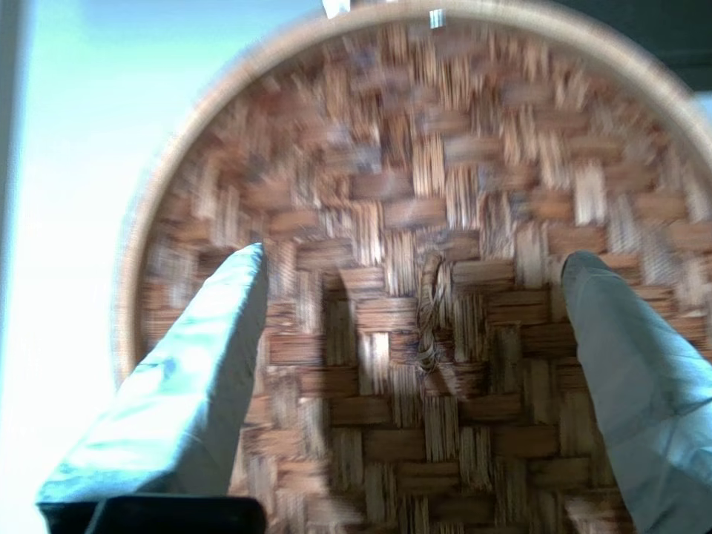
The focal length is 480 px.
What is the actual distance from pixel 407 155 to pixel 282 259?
75 millimetres

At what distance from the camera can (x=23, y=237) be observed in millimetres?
328

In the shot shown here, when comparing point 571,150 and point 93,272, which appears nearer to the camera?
point 571,150

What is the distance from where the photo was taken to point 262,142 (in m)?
0.23

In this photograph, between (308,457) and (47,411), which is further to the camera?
(47,411)

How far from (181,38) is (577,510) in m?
0.35

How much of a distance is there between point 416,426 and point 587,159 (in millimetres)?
137

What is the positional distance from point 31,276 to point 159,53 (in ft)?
0.56

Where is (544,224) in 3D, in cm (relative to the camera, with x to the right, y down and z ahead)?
(8.1, -1.8, 20.2)

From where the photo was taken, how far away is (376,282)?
21.3cm

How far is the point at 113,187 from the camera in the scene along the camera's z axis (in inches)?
12.52

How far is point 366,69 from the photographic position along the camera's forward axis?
0.729ft

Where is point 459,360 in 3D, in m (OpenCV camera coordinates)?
(0.044, 0.040, 0.203)

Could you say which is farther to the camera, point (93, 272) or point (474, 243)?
point (93, 272)

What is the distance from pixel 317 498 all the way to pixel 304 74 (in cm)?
19.4

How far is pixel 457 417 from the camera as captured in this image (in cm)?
20.0

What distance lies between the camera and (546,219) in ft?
0.66

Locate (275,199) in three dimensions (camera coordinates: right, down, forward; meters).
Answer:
(-0.038, -0.032, 0.226)

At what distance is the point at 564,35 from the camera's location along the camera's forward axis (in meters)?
0.20

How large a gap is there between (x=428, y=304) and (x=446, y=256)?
0.02 m

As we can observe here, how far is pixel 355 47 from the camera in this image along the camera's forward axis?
0.736 feet
